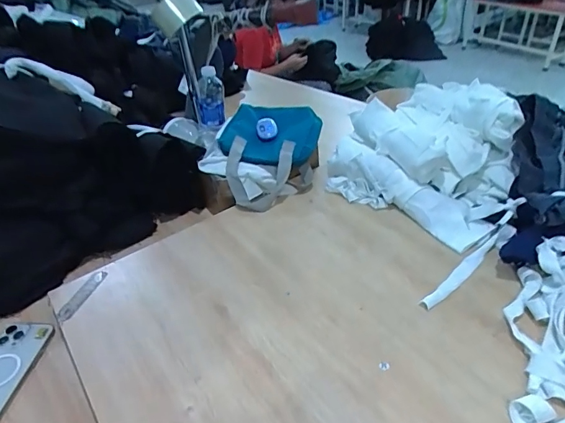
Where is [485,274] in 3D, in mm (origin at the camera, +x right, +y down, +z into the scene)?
(299, 93, 611)

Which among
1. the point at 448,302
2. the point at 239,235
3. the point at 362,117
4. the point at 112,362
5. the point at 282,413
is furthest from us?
the point at 362,117

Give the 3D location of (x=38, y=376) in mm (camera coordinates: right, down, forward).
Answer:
(-332, 224, 565)

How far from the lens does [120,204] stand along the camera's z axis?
801 millimetres

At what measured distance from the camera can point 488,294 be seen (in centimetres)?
58.1

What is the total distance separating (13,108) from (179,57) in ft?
2.04

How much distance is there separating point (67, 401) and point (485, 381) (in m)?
0.52

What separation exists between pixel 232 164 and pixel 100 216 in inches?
10.48

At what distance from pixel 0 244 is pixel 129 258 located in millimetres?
215

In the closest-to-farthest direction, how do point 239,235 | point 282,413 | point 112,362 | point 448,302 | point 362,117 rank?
1. point 282,413
2. point 112,362
3. point 448,302
4. point 239,235
5. point 362,117

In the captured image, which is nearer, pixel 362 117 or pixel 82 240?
pixel 82 240

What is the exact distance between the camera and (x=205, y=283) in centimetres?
61.6

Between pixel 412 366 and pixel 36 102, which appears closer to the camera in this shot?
pixel 412 366

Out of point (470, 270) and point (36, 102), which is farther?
point (36, 102)

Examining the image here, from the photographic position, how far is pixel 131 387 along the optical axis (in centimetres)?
49.3

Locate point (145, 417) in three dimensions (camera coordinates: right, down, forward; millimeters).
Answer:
(-153, 230, 465)

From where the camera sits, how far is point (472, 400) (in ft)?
1.53

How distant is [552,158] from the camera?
660 mm

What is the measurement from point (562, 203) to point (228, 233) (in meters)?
0.50

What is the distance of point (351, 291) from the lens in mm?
598

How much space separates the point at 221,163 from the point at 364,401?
19.69 inches

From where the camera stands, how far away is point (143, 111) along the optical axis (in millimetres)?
1116

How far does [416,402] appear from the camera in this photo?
465 millimetres
